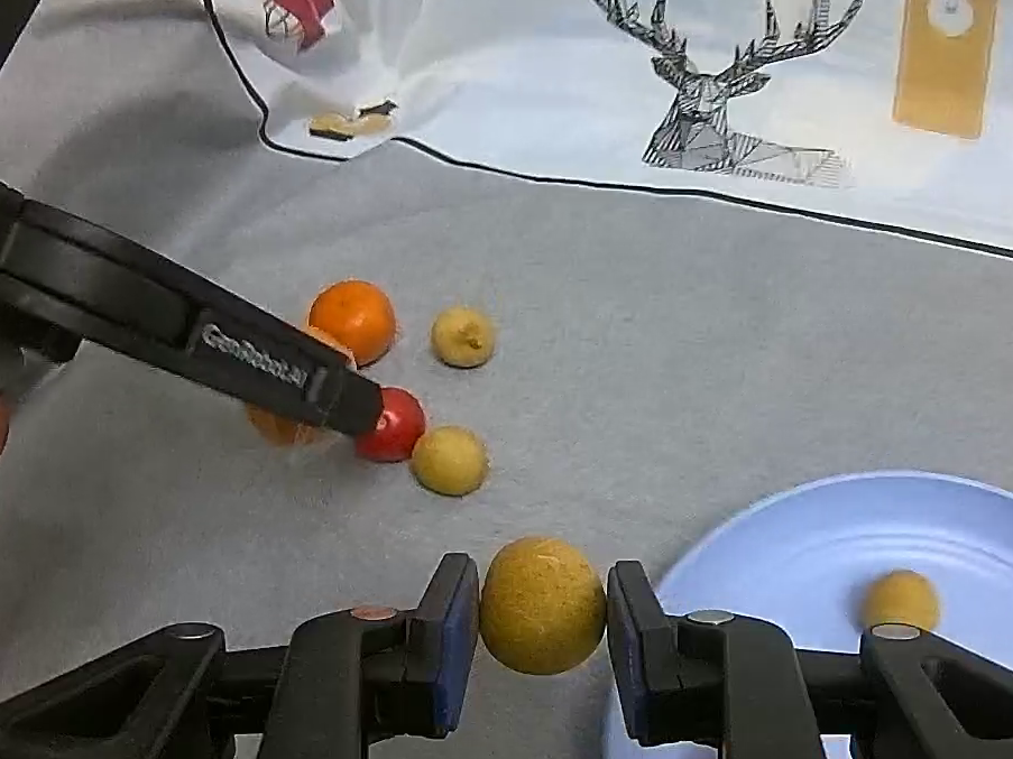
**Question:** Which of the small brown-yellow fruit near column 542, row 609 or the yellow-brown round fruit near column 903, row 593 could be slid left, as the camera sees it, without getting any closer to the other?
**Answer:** the small brown-yellow fruit

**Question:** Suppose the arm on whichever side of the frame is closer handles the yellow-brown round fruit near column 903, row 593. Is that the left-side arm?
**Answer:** no

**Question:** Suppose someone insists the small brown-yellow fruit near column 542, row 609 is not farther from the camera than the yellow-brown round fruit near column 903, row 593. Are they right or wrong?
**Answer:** right

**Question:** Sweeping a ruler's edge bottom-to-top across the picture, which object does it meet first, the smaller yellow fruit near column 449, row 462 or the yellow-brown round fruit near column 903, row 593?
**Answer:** the yellow-brown round fruit

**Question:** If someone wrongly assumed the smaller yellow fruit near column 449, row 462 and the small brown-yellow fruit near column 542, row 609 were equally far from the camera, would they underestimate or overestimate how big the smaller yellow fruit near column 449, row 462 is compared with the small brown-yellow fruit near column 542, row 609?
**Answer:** underestimate

